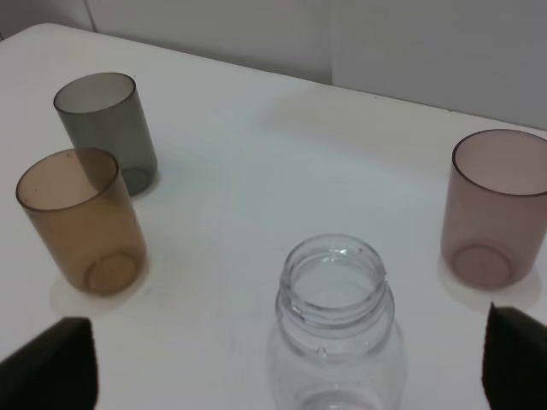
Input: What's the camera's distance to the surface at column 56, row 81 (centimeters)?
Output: around 68cm
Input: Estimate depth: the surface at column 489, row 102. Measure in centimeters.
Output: around 54cm
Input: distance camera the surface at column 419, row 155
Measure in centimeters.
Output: around 50cm
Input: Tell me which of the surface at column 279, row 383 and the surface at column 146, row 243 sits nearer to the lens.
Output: the surface at column 279, row 383
